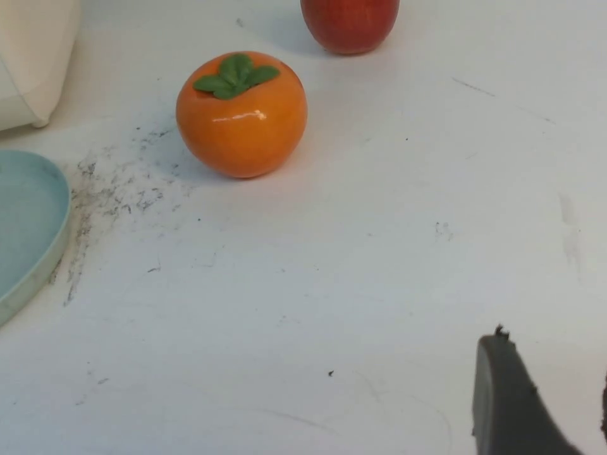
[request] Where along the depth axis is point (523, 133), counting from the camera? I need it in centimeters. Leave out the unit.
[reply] 37.7
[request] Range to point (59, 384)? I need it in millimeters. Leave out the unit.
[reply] 290
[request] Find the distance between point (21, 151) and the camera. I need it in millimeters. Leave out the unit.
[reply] 422
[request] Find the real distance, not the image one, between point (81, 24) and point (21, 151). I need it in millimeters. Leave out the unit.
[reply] 288
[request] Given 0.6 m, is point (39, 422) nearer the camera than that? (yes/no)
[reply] Yes.
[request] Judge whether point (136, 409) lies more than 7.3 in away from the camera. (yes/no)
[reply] Yes.
